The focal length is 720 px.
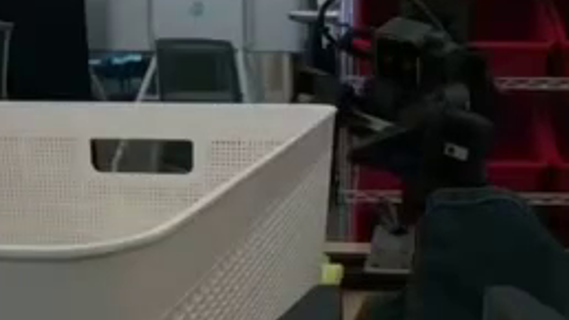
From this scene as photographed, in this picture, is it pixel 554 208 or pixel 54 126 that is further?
pixel 554 208

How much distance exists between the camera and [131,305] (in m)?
0.19

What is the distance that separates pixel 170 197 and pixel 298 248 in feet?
0.55

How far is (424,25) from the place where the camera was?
1.992 feet

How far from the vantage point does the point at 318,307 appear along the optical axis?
0.10 m

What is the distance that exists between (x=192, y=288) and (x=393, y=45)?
1.385ft

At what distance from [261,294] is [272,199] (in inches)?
1.62

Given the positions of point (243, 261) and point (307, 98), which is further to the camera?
point (307, 98)

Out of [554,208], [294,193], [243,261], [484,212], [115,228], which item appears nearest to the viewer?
[243,261]

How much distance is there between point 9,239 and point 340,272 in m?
0.31

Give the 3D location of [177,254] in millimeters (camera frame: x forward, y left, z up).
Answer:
(195, 28, -26)

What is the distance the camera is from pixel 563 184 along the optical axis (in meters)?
2.03

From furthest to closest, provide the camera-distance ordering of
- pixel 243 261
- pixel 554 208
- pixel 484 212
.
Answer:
1. pixel 554 208
2. pixel 484 212
3. pixel 243 261

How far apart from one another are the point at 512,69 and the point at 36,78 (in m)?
2.81

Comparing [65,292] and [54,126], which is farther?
[54,126]

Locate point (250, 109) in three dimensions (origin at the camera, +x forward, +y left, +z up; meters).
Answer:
(0.515, 0.023, 0.036)

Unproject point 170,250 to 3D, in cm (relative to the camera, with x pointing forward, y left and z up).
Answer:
(19.2, 2.9, -2.4)

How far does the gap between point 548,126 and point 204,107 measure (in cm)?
178.1

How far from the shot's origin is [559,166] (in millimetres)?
2005

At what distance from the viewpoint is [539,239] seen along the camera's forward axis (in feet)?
1.39

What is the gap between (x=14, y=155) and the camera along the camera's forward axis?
0.56 m

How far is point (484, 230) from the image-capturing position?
0.44m

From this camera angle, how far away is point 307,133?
15.04 inches
